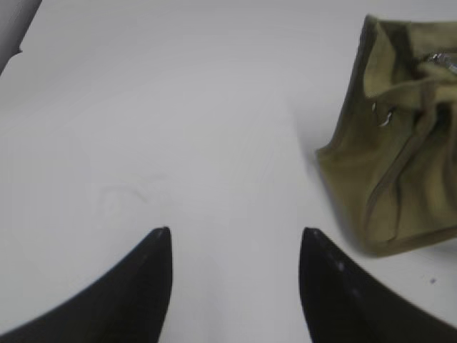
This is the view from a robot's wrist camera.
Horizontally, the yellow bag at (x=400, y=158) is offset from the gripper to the right.
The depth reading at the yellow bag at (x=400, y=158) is thirty centimetres.
